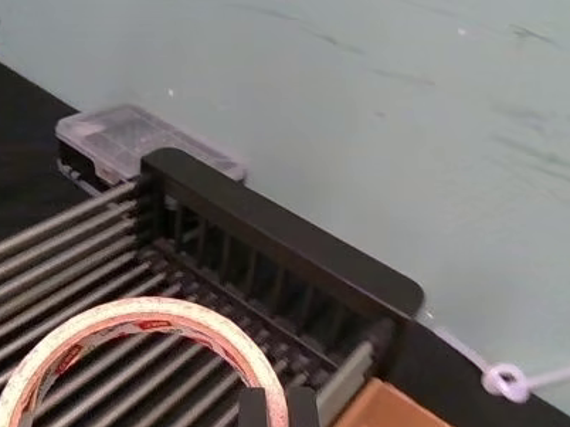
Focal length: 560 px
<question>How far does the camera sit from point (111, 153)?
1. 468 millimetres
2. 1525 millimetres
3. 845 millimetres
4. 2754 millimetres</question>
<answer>1.</answer>
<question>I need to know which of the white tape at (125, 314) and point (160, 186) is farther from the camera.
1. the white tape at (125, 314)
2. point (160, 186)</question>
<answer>2.</answer>
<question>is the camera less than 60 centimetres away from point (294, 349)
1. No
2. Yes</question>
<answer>2.</answer>
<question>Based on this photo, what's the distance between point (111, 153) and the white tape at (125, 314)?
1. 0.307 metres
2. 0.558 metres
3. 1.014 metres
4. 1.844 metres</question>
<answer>1.</answer>
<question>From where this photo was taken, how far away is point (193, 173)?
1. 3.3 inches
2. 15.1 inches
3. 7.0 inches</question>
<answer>2.</answer>
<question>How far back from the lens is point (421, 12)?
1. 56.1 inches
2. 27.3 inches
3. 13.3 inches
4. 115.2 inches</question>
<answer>3.</answer>
